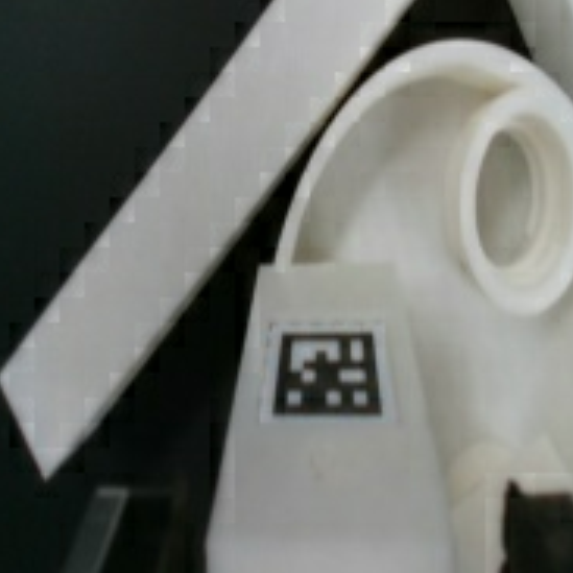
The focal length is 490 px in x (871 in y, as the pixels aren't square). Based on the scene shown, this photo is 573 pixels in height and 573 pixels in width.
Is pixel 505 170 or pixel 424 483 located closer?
pixel 424 483

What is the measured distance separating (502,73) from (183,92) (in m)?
0.10

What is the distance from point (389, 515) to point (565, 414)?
0.10m

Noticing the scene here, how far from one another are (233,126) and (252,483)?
0.06m

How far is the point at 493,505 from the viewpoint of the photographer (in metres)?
0.12

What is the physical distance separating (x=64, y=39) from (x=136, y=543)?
0.11 meters

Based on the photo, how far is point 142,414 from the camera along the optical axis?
167 millimetres

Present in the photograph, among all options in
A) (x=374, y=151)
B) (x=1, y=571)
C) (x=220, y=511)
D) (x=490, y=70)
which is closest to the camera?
(x=220, y=511)

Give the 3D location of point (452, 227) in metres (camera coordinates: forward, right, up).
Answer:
(0.134, 0.046, 0.009)

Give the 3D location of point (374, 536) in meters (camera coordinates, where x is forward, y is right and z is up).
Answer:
(0.069, 0.012, -0.020)

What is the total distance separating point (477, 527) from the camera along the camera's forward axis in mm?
124

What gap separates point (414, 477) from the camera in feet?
0.25

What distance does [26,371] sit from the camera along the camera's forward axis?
0.13 metres

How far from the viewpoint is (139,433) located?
0.17 metres

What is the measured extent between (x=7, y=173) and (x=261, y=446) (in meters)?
0.12

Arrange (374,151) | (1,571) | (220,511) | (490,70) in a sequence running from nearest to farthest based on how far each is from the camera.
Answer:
1. (220,511)
2. (490,70)
3. (374,151)
4. (1,571)

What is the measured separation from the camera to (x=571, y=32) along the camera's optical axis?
12.4 centimetres

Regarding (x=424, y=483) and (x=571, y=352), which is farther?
(x=571, y=352)

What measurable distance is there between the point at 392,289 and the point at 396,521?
2.07 inches

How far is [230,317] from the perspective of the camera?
162 millimetres

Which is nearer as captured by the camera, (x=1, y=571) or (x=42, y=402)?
(x=42, y=402)

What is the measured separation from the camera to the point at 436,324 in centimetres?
15.0

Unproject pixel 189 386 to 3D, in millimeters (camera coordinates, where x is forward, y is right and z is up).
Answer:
(165, -32, -18)
